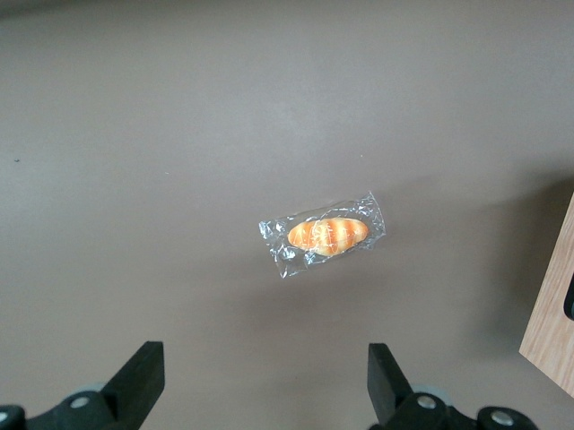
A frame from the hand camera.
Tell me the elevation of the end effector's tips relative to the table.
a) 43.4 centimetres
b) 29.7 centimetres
a
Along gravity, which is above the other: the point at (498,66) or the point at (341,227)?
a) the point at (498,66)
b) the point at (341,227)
b
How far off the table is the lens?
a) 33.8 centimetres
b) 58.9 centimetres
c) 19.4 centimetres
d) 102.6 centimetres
b
